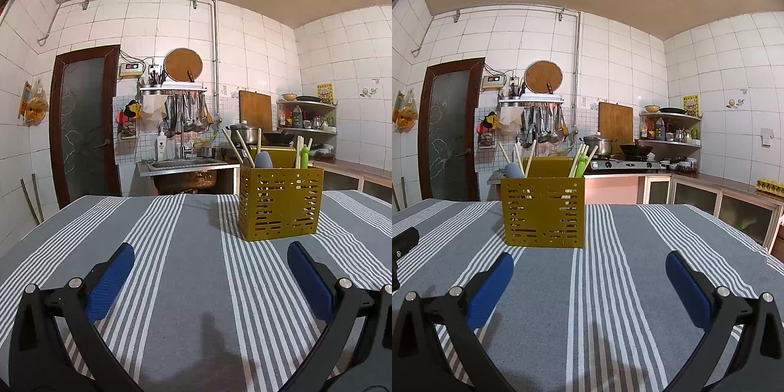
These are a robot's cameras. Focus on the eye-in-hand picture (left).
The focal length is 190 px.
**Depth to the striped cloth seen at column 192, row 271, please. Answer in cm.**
Approximately 24.8cm

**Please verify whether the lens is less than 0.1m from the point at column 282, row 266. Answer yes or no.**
No

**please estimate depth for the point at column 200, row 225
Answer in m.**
Approximately 0.382m

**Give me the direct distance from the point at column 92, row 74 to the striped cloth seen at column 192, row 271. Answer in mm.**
Approximately 1763mm

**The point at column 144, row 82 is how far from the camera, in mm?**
Approximately 1332mm

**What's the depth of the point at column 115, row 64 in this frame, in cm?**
Approximately 122.0cm

